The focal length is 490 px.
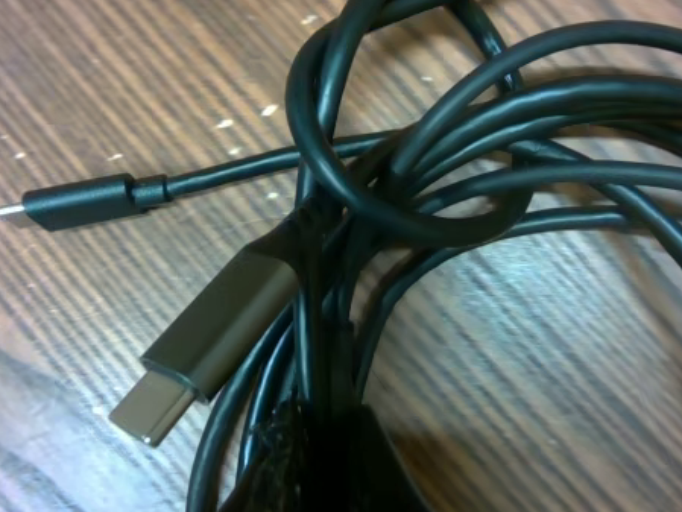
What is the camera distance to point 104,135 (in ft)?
0.384

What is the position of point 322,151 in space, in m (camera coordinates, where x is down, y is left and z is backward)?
(-0.019, 0.003, -0.088)

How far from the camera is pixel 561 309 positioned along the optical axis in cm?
10.8

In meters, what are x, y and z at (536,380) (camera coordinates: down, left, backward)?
(0.027, -0.043, -0.108)

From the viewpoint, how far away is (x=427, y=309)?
0.362ft

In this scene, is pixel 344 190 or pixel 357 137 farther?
pixel 357 137

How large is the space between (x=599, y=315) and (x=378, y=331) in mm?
48

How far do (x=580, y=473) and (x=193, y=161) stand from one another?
0.111m

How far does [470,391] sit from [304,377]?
43 millimetres

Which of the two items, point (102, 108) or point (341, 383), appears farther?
point (102, 108)

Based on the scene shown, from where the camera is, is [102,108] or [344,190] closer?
[344,190]

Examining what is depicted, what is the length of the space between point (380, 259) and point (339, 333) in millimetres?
22

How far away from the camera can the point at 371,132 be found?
0.112 metres

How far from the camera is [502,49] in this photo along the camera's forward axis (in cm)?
10.7

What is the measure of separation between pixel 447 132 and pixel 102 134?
81 millimetres

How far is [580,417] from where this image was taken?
10.7 centimetres

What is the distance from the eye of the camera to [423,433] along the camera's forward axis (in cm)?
11.0

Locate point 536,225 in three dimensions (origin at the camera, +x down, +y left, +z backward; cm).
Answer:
(-0.7, -4.2, -10.6)

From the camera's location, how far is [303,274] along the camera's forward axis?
85 mm

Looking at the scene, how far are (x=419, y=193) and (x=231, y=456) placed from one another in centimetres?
7.3

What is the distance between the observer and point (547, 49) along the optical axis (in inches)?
3.78
